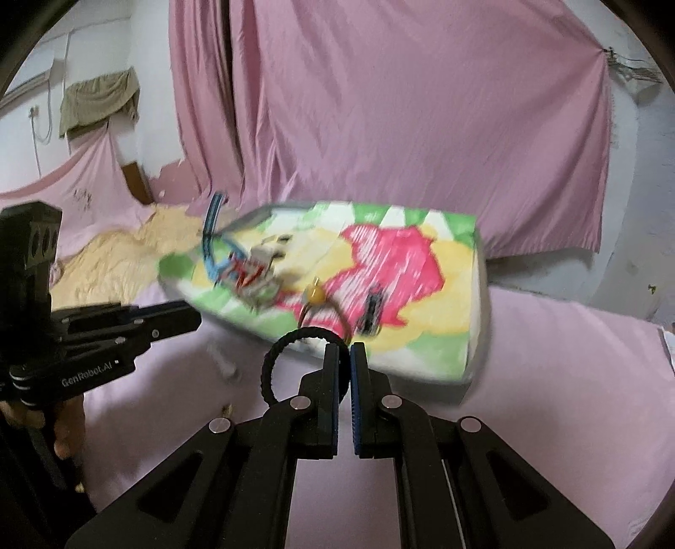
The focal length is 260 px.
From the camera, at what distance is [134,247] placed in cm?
116.8

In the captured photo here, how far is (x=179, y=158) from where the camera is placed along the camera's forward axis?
1.50 meters

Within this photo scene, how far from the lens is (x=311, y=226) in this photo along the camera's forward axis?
39.1 cm

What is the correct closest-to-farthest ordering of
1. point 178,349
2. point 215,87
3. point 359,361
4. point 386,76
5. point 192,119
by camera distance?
point 359,361 → point 178,349 → point 386,76 → point 215,87 → point 192,119

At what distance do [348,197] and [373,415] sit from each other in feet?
3.11

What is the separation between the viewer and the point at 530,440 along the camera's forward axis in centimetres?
12.2

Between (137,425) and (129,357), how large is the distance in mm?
113

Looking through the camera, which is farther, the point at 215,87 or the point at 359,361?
the point at 215,87

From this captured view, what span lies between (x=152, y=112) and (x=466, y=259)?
2.38 meters

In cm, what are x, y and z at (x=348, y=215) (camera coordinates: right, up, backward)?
(1.3, 10.3, -37.3)

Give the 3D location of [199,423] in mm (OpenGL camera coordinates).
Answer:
(-107, -106, -158)

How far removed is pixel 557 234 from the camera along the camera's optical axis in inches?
28.71

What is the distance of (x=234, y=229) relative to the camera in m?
0.38

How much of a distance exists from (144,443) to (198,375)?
0.277 ft

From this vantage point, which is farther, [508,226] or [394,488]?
[508,226]

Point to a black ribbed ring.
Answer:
[270,359]

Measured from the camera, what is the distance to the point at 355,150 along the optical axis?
0.87m

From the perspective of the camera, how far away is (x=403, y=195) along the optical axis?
906 mm
